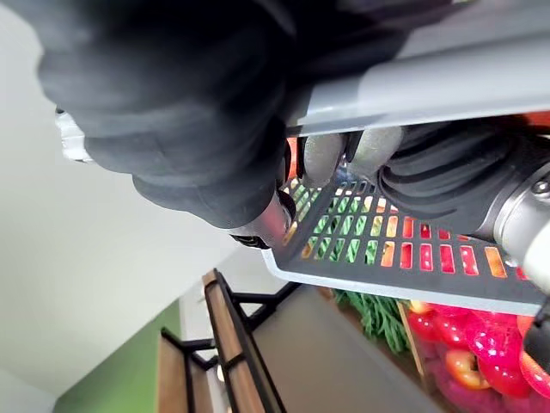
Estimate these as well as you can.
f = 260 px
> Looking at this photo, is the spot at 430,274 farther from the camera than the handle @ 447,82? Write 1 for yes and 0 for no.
1
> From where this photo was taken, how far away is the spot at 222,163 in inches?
Roughly 2.5 inches
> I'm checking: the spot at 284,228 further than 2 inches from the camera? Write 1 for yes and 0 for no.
1
